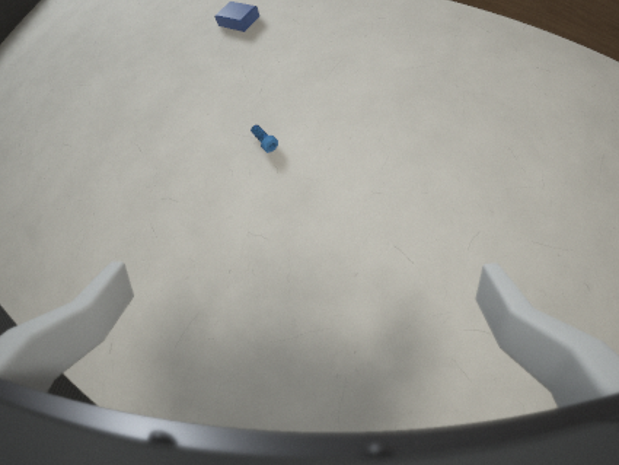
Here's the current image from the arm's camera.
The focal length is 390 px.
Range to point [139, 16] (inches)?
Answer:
18.9 in
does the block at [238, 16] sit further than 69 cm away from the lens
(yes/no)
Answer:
no
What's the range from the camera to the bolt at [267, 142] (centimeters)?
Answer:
33.6 cm
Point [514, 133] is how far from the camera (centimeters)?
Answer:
31.8 cm
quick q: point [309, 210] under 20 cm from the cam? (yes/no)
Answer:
no
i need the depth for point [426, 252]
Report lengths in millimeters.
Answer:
294 mm
